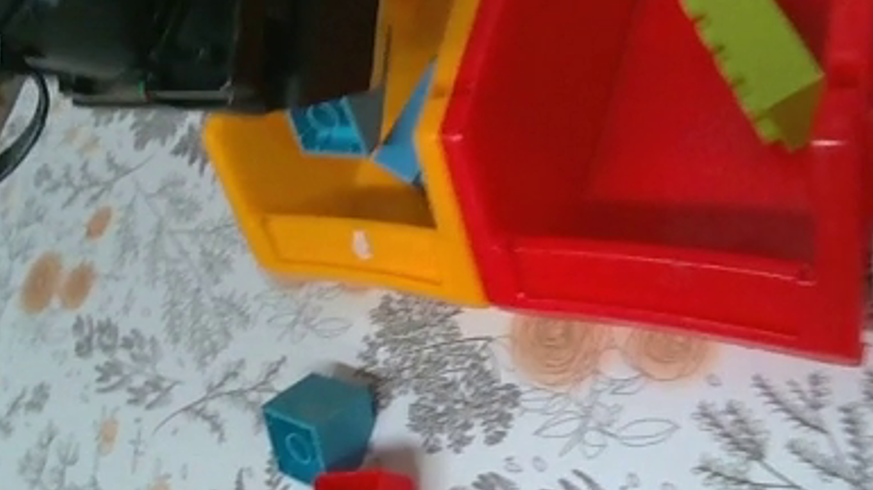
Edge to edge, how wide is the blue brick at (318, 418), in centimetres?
4.2 centimetres.

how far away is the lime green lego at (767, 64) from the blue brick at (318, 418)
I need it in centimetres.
19.7 centimetres.

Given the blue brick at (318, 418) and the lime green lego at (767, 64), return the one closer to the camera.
The lime green lego.

